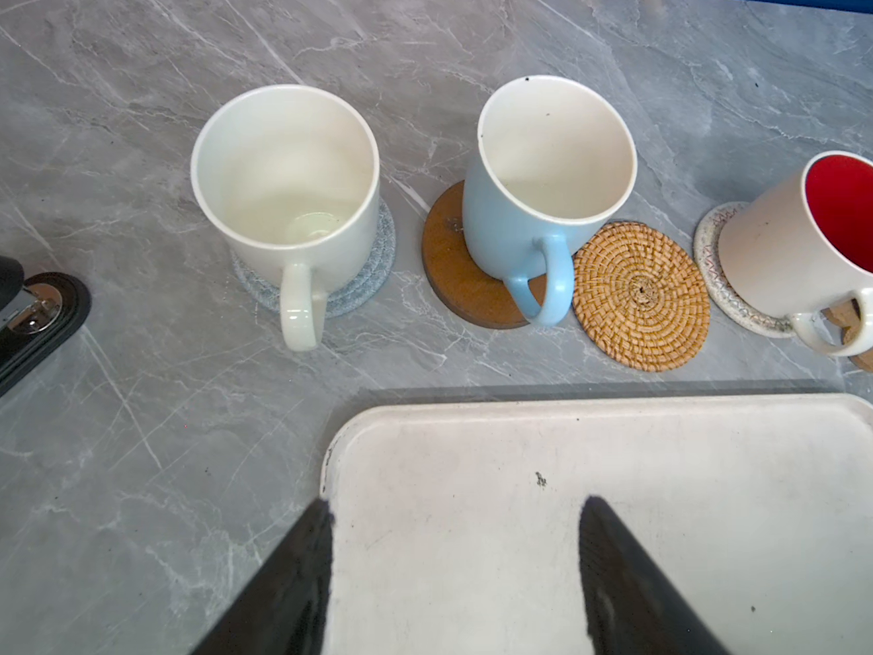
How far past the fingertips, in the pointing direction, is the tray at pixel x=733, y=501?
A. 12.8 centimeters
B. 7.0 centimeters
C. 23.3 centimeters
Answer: A. 12.8 centimeters
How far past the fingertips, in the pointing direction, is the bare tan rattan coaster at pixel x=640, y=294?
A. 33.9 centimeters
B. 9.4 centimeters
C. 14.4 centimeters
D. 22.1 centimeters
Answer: D. 22.1 centimeters
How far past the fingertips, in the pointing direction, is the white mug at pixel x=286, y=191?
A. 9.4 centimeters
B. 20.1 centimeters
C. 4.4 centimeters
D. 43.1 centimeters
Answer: B. 20.1 centimeters
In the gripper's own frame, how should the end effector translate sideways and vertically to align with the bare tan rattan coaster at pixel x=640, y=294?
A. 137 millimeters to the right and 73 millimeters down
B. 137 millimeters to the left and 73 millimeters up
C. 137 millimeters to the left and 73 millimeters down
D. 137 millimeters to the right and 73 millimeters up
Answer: A. 137 millimeters to the right and 73 millimeters down
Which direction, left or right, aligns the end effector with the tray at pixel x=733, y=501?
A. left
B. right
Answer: B. right
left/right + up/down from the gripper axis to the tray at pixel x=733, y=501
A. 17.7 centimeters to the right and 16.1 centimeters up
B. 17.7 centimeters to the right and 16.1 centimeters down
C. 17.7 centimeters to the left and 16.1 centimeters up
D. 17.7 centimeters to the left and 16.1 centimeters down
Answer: B. 17.7 centimeters to the right and 16.1 centimeters down
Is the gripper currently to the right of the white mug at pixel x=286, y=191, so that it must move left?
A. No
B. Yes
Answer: B. Yes
